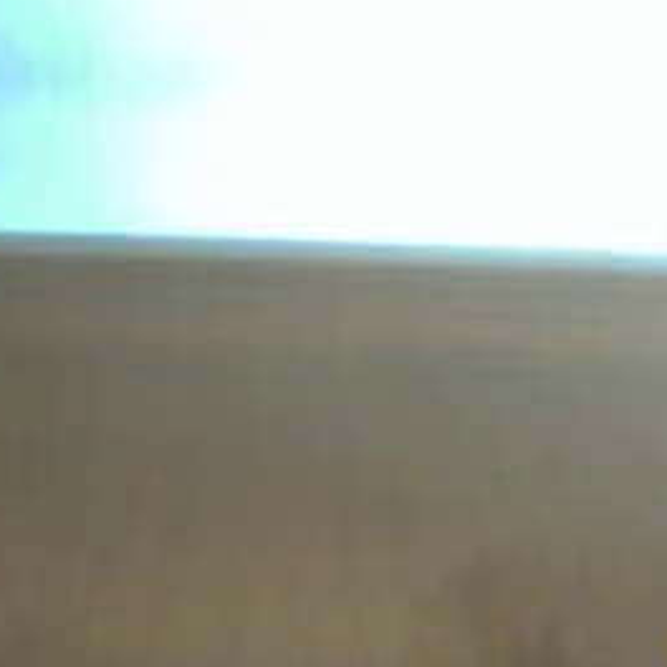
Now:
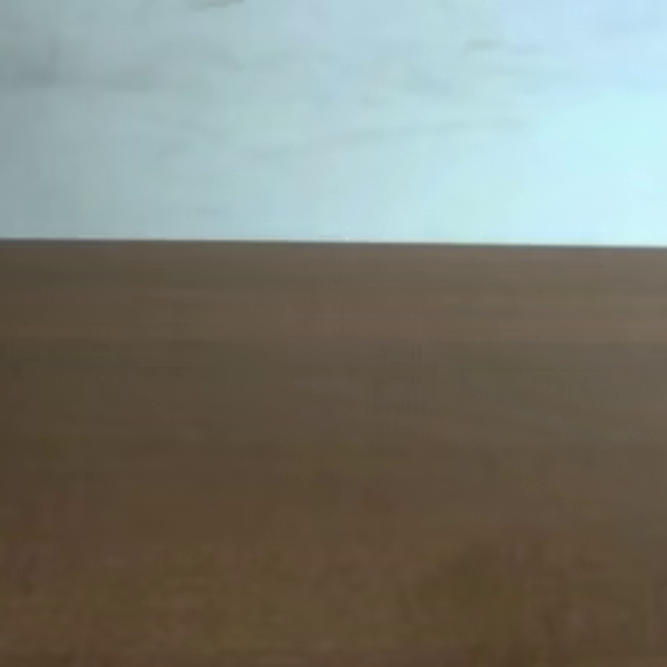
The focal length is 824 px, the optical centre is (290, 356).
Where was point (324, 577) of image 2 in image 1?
[337, 588]
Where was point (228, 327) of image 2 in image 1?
[246, 333]
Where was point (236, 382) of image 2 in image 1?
[253, 390]
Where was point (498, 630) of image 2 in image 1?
[502, 643]
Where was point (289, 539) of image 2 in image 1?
[304, 549]
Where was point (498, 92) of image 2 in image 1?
[515, 104]
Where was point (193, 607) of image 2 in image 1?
[213, 615]
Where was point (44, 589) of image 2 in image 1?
[72, 594]
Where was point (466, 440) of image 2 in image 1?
[474, 454]
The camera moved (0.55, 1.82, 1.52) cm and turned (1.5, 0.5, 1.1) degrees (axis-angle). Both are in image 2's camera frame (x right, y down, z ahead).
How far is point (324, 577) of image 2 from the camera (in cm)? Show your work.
In image 1: (337, 588)
Lens distortion: small
With the camera's turn undone = (337, 588) rotated by (-1.5, -0.5, -1.1) degrees = (335, 610)
Parallax in y = 610 - 577 = 33 px
Pixels from centre = 610 - 356 = 254 px
Depth = (focal length · move down - pixels from centre · move ahead) / parallax = (824 · 1.82 - 254 · 1.52) / 33 = (1499.68 - 386.08) / 33 = 1113.6 / 33 = 33.7 cm
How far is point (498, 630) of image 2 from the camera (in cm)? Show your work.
In image 1: (502, 643)
Lens distortion: small
With the camera's turn undone = (502, 643) rotated by (-1.5, -0.5, -1.1) degrees = (502, 663)
Parallax in y = 663 - 630 = 33 px
Pixels from centre = 663 - 356 = 307 px
Depth = (focal length · move down - pixels from centre · move ahead) / parallax = (824 · 1.82 - 307 · 1.52) / 33 = (1499.68 - 466.64) / 33 = 1033.04 / 33 = 31.3 cm
